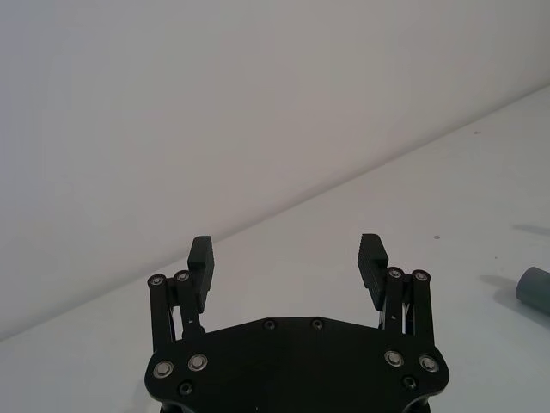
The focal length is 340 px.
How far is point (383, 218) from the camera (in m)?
0.38
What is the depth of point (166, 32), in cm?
29.8
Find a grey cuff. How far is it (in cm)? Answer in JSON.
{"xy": [534, 288], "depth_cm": 23.2}
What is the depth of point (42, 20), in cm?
25.0
